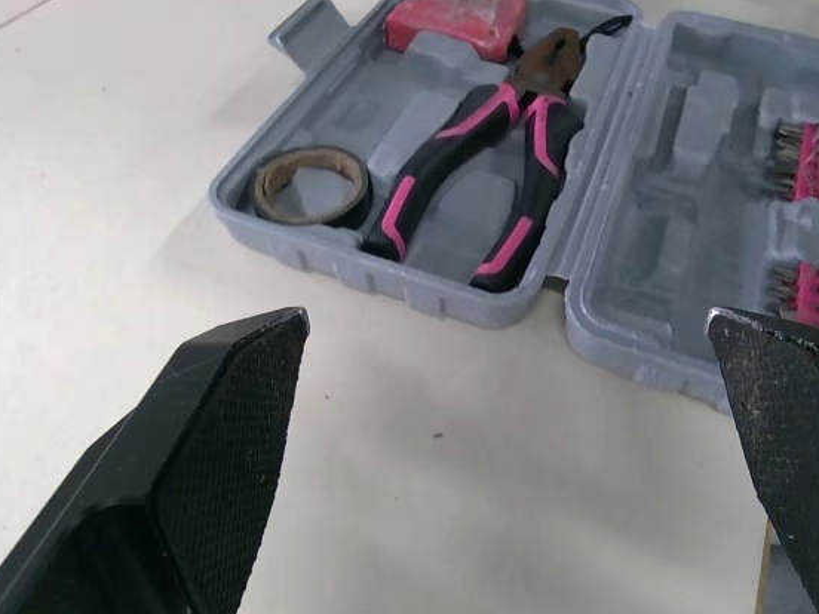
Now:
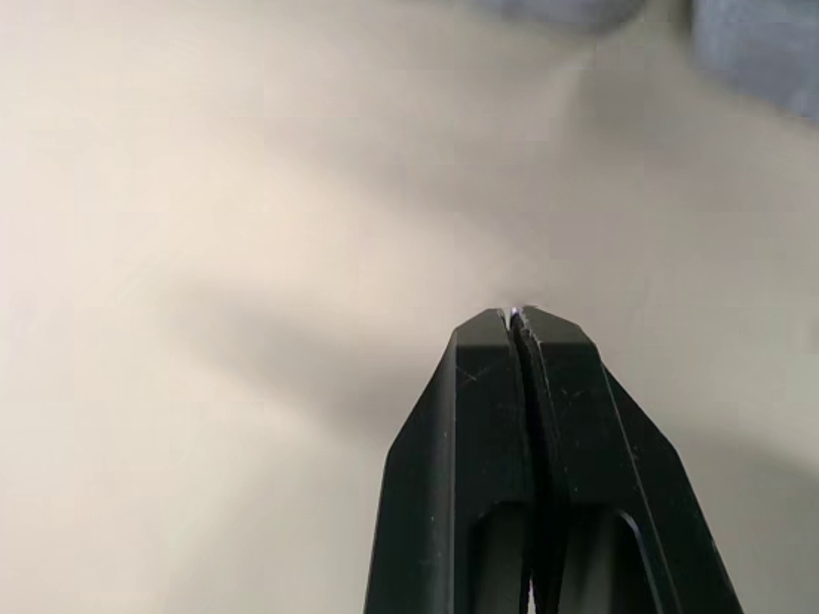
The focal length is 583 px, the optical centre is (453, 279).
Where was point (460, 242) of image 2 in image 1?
hidden
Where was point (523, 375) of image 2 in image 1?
on the gripper
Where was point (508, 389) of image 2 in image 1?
on the gripper
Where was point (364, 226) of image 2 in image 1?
[129, 362]
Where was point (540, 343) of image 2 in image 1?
on the gripper
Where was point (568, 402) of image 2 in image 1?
on the gripper
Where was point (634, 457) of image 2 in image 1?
on the gripper
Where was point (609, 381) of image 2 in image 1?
on the gripper
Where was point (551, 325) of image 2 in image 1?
on the gripper
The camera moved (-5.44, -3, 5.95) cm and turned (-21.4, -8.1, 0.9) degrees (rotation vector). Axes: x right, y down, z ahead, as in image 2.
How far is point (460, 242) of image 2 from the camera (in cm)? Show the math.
In image 1: hidden, so can't triangulate
Depth by eye: about 12.3 cm
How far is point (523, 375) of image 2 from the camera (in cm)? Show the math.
In image 1: it moves with the camera, so can't triangulate
Depth by eye: about 7.4 cm
